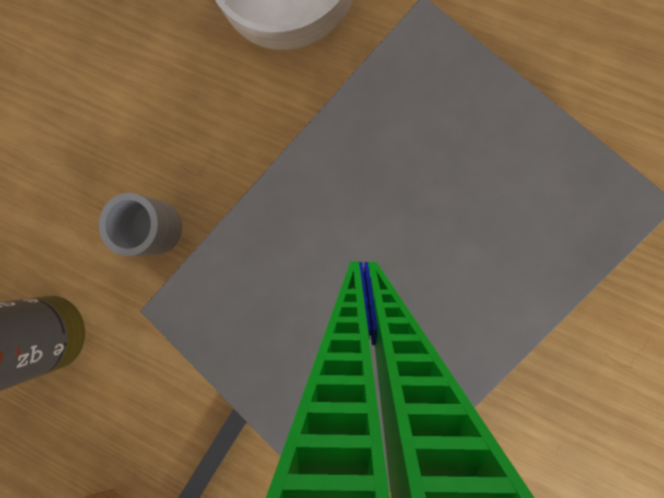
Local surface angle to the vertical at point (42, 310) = 0 degrees
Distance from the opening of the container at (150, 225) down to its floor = 24 mm
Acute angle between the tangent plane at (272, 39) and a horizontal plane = 88 degrees
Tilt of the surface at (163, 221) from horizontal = 90 degrees
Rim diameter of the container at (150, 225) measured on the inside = 32 mm
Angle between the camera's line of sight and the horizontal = 84 degrees
